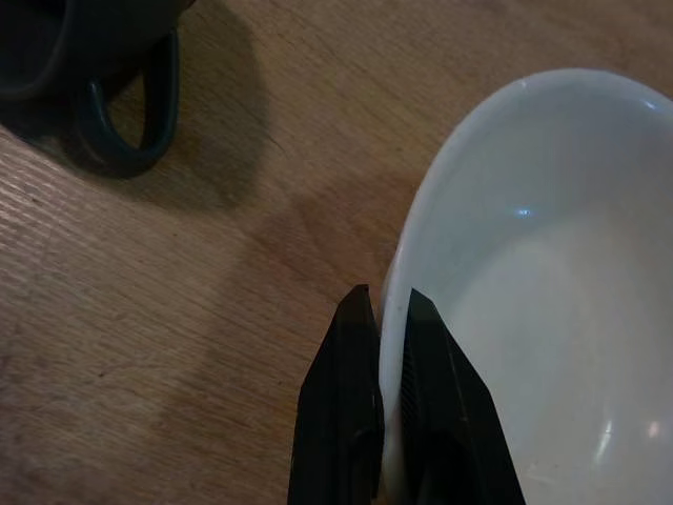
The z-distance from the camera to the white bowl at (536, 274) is 13.3 cm.
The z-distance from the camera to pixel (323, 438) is 6.3 cm.
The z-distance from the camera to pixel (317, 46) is 15.6 cm.
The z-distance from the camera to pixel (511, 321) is 13.1 cm.
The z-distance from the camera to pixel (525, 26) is 19.3 cm.
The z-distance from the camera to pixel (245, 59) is 14.6 cm.
